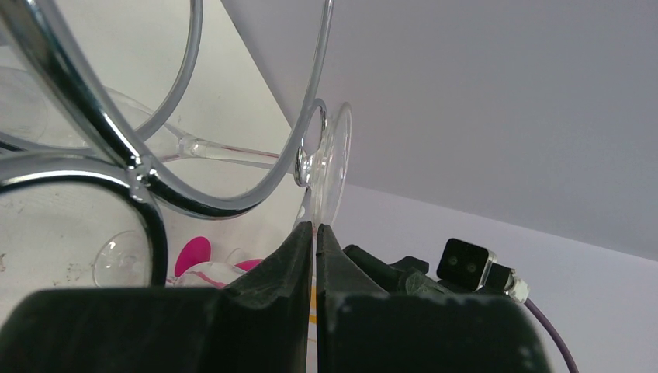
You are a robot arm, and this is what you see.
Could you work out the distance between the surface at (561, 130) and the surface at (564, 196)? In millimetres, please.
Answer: 225
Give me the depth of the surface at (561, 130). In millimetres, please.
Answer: 452
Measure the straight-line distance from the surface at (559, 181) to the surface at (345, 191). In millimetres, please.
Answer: 502
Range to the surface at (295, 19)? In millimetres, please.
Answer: 420
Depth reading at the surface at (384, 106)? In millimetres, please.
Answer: 538
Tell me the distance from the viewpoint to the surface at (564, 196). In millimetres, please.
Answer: 618
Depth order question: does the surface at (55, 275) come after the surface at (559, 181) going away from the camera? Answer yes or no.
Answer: no
